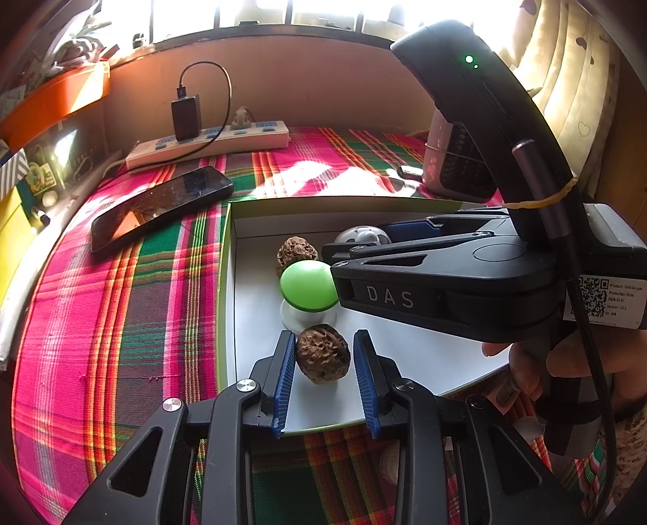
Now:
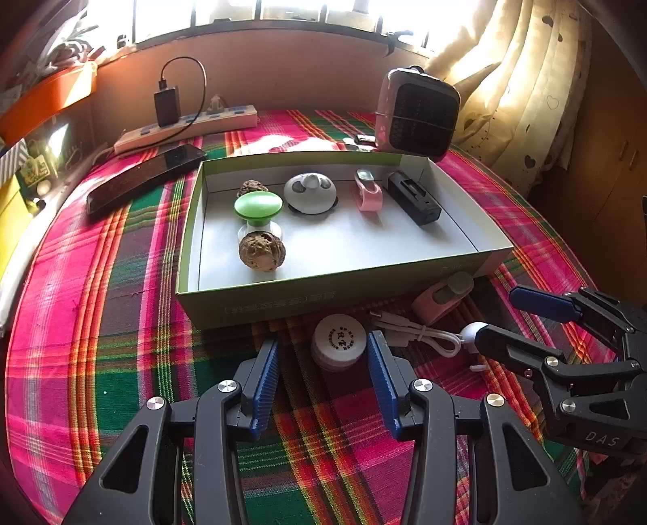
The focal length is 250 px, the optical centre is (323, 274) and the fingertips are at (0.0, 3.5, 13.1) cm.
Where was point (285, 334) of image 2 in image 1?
[339, 447]
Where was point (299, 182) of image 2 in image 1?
[352, 240]
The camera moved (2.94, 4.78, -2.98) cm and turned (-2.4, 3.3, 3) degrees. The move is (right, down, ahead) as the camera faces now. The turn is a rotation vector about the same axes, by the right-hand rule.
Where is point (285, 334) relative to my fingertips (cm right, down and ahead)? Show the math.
Match in image 1: (339, 447)
Lens distortion: too large to triangulate
Depth by eye: about 13.7 cm
Right of the camera = (x - centre x) * depth / focal length = (285 - 323) * 13.7 / 250 = -2.1 cm
Down from the camera = (y - centre y) * depth / focal length = (334 - 274) * 13.7 / 250 = 3.3 cm
From the fingertips = (right, down, depth) - fingertips = (-2.1, 3.3, 13.7) - (0.0, 3.5, 13.1) = (-2.1, -0.2, 0.6) cm
Is that point where the fingertips would close? maybe
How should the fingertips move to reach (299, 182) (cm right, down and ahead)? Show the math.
Match in image 1: (352, 240)
Lens distortion: too large to triangulate
Depth by eye: about 19.9 cm
Right of the camera: about -2.0 cm
Down from the camera: about -7.8 cm
From the fingertips = (right, down, depth) - fingertips = (-2.0, -7.8, 19.9) - (0.0, 3.5, 13.1) = (-2.0, -11.3, 6.8) cm
Is that point where the fingertips would close? no
